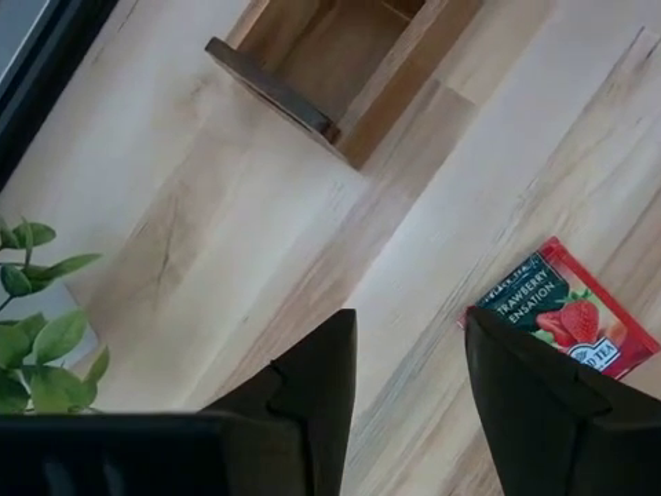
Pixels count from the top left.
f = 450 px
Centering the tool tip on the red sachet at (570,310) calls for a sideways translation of 89 millimetres to the right.
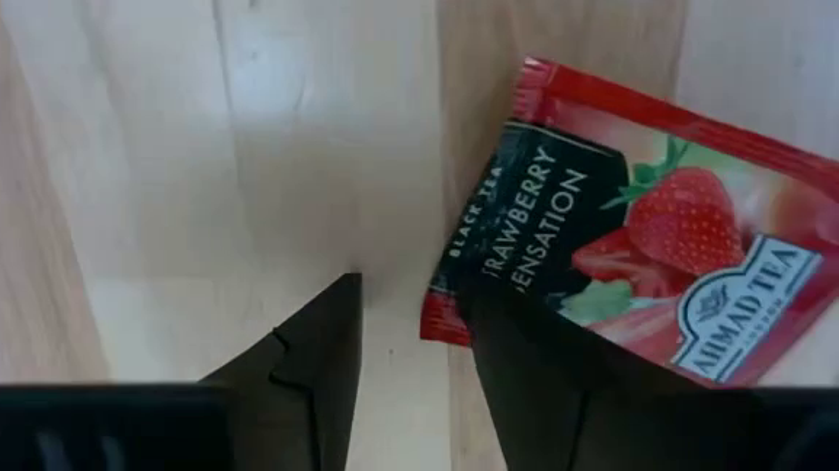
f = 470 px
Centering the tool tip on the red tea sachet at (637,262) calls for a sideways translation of 41 millimetres to the right.
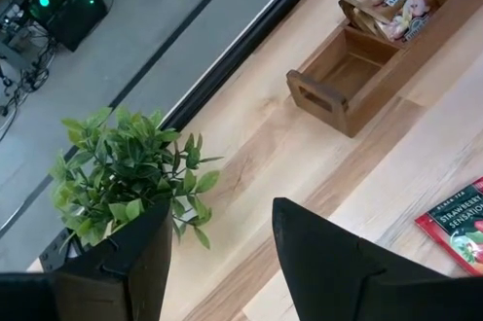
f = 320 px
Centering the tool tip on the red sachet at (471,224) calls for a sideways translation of 209 millimetres to the right.
